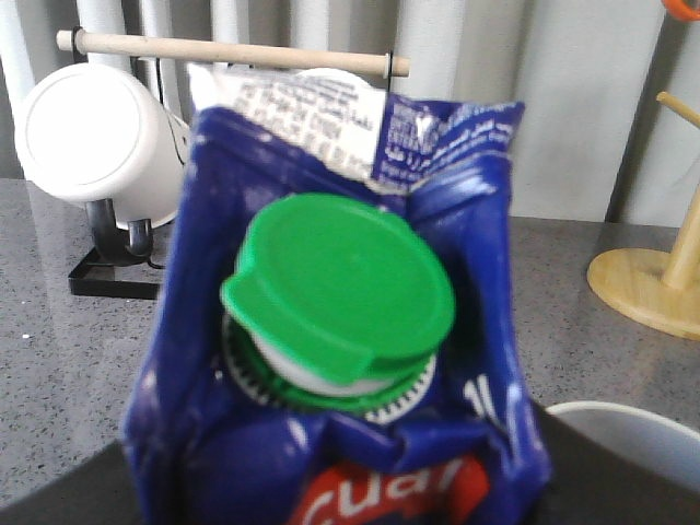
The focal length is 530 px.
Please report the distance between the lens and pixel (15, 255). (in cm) 44.7 cm.
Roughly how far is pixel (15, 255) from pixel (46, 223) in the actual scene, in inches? 2.4 in.
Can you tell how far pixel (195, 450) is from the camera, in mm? 65 mm.
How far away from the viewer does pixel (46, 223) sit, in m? 0.501 m.
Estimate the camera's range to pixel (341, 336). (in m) 0.065 m.
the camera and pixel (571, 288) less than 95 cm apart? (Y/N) Y.
